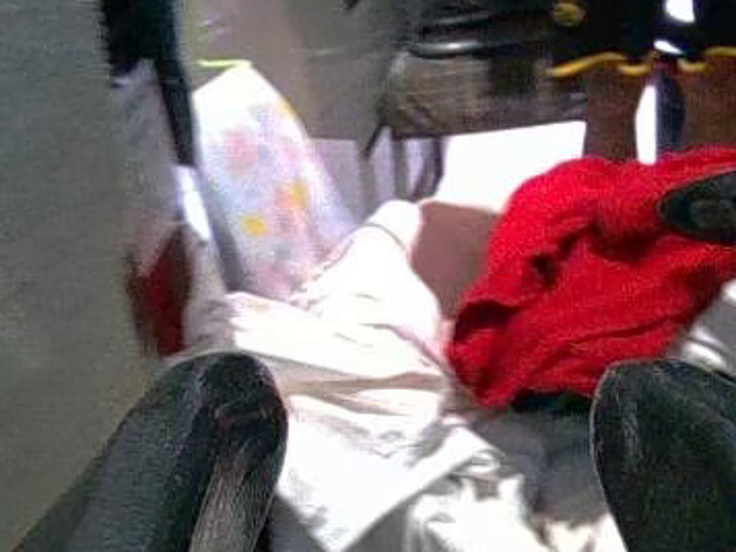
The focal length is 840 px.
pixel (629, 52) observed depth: 1131 mm
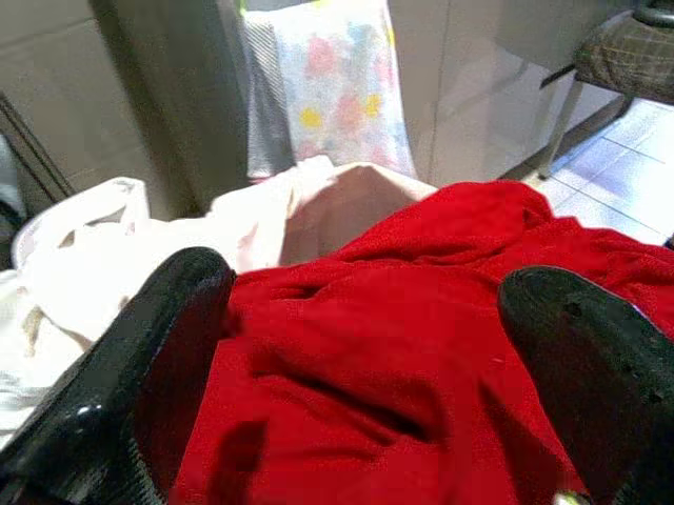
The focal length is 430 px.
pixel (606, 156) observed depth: 1088 mm
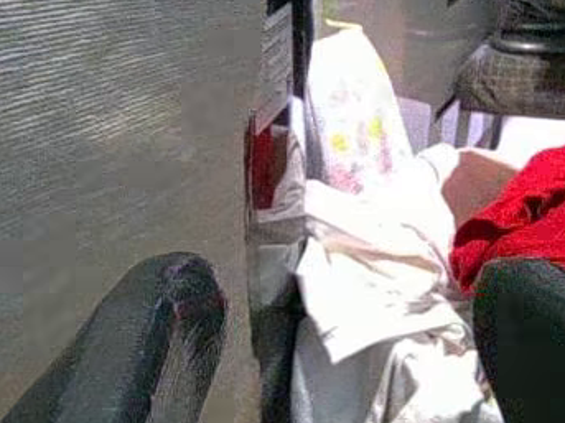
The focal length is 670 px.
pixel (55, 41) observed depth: 173 mm
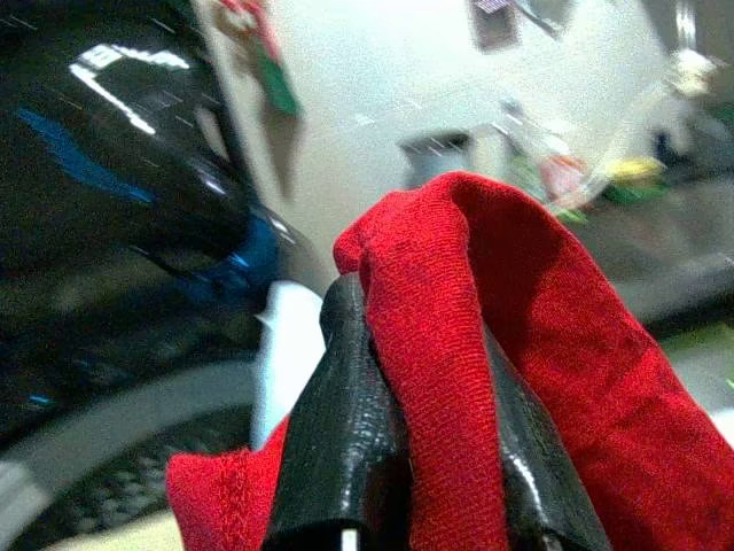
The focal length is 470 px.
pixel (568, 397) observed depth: 99 mm
